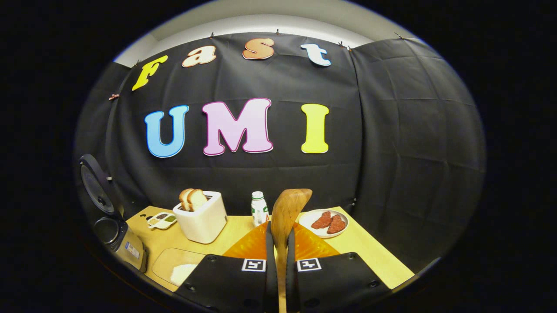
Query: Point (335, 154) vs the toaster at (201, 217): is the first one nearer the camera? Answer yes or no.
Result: no
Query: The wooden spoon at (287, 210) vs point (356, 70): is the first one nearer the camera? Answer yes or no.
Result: yes
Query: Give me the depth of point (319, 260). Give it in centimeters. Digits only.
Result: 6.3
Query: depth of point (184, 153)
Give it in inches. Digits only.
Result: 24.7
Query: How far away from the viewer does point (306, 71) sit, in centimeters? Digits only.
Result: 71.7
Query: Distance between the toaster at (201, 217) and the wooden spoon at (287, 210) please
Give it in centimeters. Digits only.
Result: 40.0
